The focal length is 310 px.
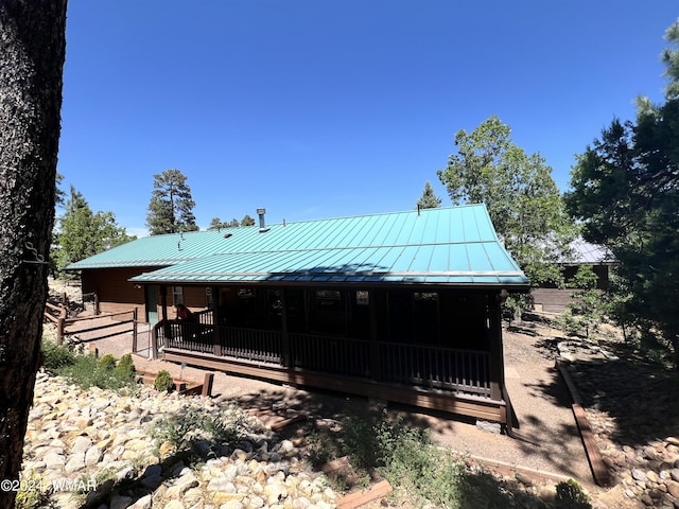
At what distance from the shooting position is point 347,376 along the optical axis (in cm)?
762

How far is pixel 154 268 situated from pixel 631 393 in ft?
61.4

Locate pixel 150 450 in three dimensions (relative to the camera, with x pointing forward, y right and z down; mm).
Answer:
(4234, -2558, 2644)

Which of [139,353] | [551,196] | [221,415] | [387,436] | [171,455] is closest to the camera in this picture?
[171,455]

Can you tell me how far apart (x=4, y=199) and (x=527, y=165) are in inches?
807

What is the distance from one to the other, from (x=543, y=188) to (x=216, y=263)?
1807 centimetres

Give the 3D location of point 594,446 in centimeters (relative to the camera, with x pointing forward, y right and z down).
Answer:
(550, 448, 338)

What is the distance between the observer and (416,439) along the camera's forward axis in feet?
16.6

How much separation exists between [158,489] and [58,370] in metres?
6.79

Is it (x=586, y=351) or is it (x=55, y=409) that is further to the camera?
(x=586, y=351)

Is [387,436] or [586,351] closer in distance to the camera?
[387,436]

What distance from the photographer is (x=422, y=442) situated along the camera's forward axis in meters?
5.05

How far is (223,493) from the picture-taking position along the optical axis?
3.32 meters

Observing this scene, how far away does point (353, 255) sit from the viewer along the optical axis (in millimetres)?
8789

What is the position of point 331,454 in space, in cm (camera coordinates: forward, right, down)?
(461, -12, 294)

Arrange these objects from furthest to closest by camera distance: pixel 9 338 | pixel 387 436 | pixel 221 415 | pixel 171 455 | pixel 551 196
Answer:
pixel 551 196 → pixel 221 415 → pixel 387 436 → pixel 171 455 → pixel 9 338

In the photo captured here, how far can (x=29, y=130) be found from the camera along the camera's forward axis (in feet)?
8.02

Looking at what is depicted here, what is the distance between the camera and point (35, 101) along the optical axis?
248 centimetres

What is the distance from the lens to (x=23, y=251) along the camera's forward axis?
239cm

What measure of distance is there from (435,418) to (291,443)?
350cm

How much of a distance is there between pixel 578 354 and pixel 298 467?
11415 mm

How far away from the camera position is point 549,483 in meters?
4.59
